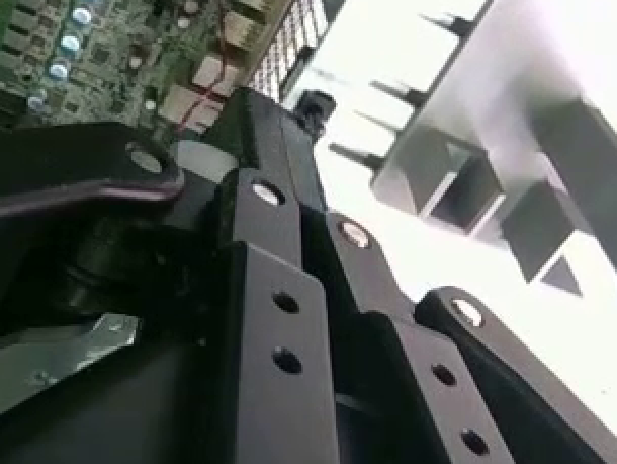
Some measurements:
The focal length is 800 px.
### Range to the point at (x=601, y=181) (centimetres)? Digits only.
35.8

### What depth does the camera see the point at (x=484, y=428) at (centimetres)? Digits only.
9.5

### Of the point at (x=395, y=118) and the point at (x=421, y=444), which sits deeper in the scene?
point at (x=395, y=118)

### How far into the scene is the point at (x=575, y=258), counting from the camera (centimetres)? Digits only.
44.8

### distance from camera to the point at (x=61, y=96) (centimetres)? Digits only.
35.6

